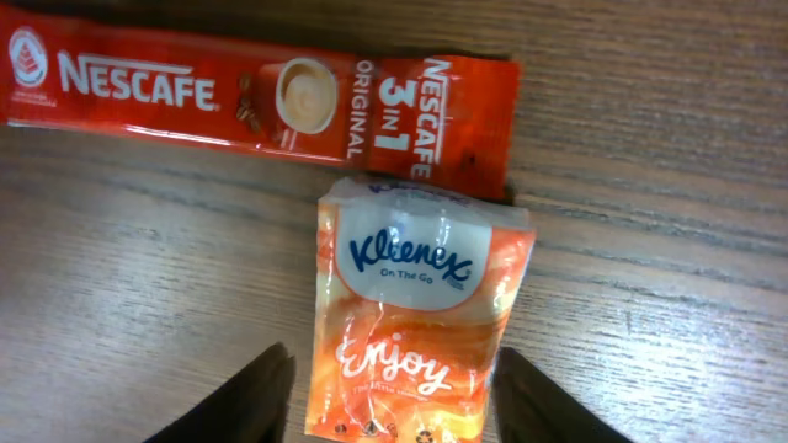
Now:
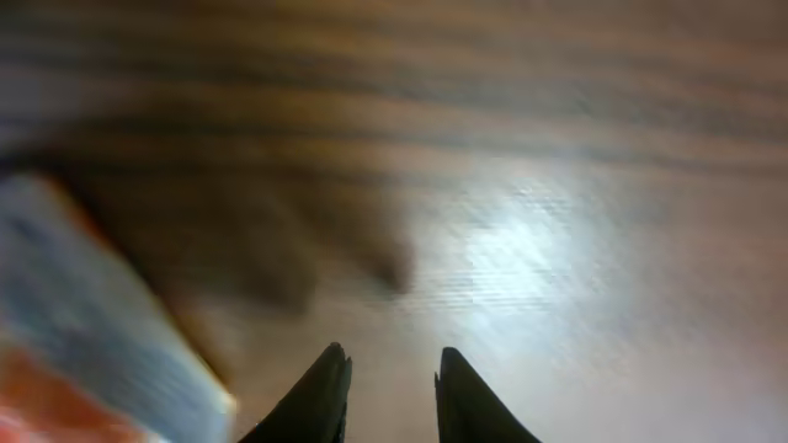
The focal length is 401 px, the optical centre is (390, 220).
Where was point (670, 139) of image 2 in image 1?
out of view
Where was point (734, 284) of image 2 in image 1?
out of view
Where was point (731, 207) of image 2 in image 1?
out of view
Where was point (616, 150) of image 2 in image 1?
out of view
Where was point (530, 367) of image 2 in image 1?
out of view
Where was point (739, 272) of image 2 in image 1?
out of view
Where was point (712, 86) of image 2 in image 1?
out of view
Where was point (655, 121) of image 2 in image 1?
out of view
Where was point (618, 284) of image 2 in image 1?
out of view
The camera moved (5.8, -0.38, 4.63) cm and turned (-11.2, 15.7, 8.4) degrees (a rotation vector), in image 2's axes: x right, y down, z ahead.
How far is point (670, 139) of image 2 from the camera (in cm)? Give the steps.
In image 1: out of view, so can't triangulate
Depth by eye ≈ 9.6 cm
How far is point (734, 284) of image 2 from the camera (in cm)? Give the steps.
In image 1: out of view, so can't triangulate
Depth by eye ≈ 12.4 cm
